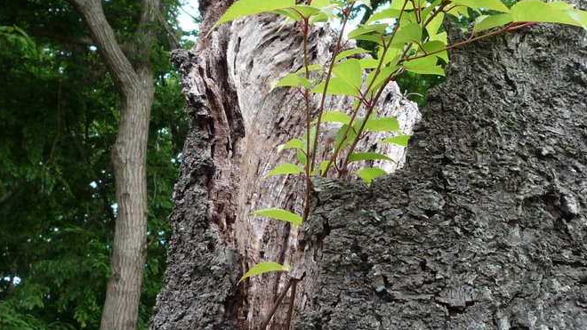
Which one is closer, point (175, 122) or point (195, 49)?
point (195, 49)

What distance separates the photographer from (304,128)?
136 centimetres

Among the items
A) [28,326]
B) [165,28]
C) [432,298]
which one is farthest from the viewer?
[165,28]

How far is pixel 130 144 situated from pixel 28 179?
137 cm

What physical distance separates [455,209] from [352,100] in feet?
1.65

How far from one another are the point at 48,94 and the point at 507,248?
8932 millimetres

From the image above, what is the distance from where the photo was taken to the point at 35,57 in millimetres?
7921

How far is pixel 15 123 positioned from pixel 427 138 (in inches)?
338

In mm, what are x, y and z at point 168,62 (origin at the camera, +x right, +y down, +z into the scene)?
(-1584, -1305, 8881)

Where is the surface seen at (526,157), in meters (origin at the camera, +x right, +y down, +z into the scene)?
(0.31, -0.01, 0.93)

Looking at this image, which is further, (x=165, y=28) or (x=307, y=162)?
(x=165, y=28)

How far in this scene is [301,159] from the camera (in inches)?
44.5

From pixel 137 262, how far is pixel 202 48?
6005 millimetres

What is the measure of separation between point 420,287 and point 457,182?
15 cm

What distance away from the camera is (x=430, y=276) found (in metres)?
0.88

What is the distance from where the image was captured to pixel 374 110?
59.2 inches

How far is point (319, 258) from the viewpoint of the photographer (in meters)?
0.94

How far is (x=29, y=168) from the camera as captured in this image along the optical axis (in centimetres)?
835

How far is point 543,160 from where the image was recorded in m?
0.93

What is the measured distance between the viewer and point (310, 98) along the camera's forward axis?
1498 mm

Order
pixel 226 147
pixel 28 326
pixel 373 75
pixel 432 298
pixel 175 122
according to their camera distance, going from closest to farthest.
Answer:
pixel 432 298
pixel 373 75
pixel 226 147
pixel 28 326
pixel 175 122

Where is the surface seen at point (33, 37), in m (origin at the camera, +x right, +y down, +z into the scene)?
(-3.31, -1.63, 8.98)
